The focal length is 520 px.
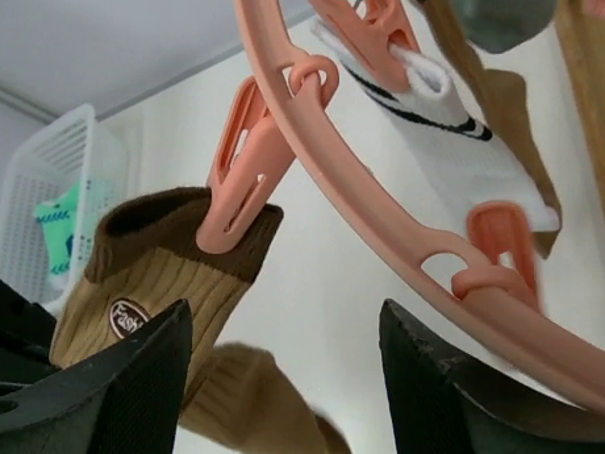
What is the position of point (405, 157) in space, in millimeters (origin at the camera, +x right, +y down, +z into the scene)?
(121, -81, 606)

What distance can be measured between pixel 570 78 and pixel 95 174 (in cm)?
67.9

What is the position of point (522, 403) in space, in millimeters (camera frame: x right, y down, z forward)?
(33, 27, 77)

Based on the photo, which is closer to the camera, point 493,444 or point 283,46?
point 493,444

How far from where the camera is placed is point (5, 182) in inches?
37.07

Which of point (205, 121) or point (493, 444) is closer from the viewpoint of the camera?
point (493, 444)

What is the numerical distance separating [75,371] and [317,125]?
0.247 feet

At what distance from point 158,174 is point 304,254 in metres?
0.352

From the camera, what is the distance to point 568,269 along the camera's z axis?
1.544ft

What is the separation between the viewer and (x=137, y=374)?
94mm

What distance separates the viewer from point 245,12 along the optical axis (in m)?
0.141

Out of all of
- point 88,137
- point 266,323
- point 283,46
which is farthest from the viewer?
point 88,137

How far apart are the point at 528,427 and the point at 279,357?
56.8 cm

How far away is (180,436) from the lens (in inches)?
25.91

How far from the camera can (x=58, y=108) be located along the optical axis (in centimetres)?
103.7

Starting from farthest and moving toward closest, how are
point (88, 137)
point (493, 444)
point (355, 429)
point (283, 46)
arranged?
point (88, 137), point (355, 429), point (283, 46), point (493, 444)

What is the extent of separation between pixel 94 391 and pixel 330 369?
513 millimetres

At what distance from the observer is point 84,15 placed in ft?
2.648

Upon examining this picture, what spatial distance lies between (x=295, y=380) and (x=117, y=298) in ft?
1.454

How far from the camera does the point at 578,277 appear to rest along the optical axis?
46.4 centimetres

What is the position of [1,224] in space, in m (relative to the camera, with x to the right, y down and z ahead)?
(-0.538, -0.005, 0.909)

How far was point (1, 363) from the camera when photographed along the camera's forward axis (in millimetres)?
205

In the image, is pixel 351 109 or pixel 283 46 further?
pixel 351 109
